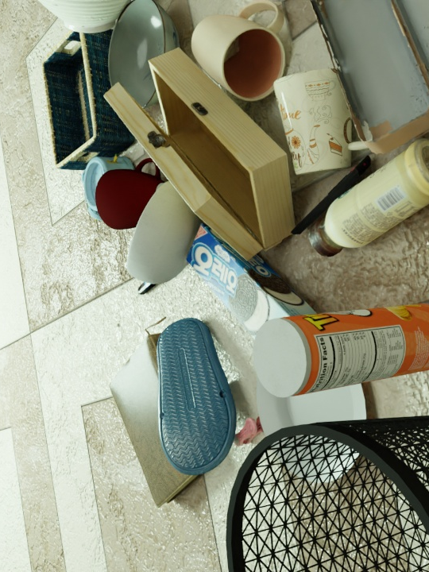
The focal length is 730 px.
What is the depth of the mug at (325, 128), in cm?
75.2
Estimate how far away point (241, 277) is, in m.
0.815
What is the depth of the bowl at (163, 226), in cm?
94.2
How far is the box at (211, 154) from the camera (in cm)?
85.6
